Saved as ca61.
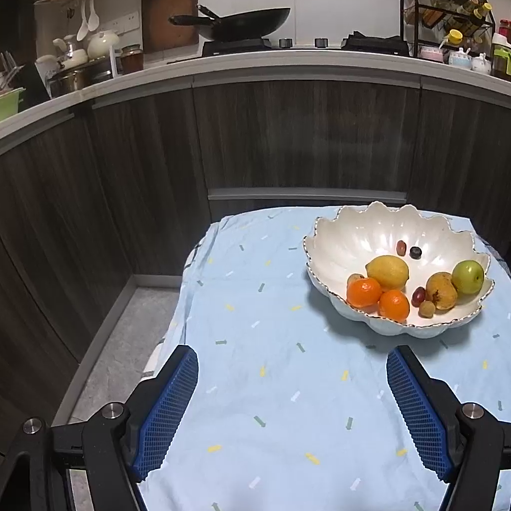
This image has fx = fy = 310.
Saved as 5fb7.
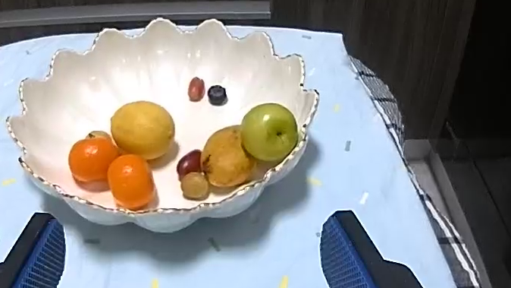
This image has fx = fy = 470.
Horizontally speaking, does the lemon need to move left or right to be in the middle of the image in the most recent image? Right.
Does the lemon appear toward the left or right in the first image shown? Right.
